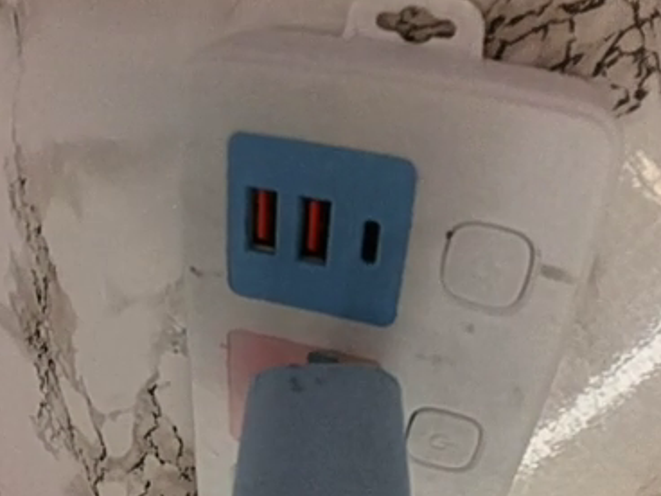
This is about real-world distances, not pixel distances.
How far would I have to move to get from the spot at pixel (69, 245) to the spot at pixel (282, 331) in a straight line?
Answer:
84 millimetres.
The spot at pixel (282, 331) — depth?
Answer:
123 millimetres.
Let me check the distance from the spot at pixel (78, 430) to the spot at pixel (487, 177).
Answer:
183 millimetres.
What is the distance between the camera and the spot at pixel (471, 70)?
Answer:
97 millimetres.
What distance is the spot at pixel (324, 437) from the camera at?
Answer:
93 millimetres.
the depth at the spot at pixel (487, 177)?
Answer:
98 millimetres.
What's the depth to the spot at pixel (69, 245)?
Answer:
171 millimetres.
